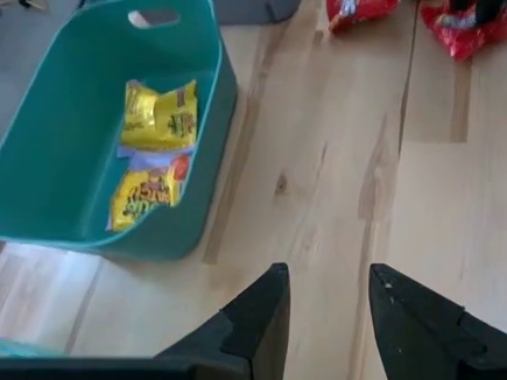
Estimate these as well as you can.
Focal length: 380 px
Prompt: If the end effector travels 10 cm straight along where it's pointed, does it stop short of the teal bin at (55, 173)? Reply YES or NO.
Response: YES

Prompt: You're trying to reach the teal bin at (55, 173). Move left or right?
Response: left

